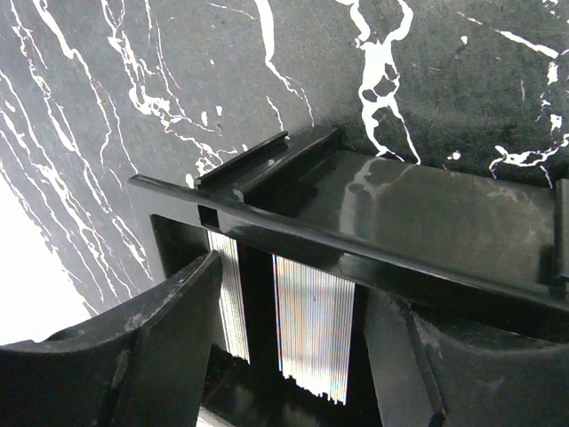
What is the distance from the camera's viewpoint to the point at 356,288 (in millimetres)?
120

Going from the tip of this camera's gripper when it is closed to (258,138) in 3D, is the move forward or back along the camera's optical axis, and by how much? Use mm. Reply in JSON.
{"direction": "forward", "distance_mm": 37}

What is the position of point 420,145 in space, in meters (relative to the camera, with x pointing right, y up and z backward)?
(0.052, 0.026, -0.146)

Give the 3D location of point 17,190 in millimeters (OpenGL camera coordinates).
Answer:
(-257, 22, -372)

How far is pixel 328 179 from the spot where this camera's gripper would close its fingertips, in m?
0.038

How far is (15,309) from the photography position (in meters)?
0.411

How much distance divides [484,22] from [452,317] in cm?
9.2

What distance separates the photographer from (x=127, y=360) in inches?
2.69

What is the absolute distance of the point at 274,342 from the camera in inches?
6.18

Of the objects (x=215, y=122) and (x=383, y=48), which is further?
(x=215, y=122)

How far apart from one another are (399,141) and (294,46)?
2.24 inches

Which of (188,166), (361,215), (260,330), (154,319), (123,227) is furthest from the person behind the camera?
(123,227)

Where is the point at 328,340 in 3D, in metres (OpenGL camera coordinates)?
(0.016, -0.045, -0.137)

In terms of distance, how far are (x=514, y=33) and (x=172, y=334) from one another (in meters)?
0.130

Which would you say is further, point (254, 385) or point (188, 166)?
point (188, 166)

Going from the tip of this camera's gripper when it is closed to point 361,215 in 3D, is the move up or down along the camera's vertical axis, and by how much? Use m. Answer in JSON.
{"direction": "up", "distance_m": 0.019}

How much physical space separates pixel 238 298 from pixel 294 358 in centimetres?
3.5

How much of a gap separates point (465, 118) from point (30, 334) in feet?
1.563

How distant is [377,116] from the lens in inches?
5.88

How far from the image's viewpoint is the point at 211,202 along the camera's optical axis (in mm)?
110

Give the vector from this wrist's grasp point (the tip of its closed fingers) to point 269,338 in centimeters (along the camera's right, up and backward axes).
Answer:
(-0.7, -3.2, -0.8)

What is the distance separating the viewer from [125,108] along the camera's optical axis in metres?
0.229

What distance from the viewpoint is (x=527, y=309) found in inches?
2.99

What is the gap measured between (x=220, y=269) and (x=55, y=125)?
8.42 inches

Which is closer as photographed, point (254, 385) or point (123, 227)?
point (254, 385)

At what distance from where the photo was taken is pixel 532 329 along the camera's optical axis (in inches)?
3.07

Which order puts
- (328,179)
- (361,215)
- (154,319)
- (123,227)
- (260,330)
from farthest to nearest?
(123,227) > (260,330) > (328,179) > (361,215) > (154,319)
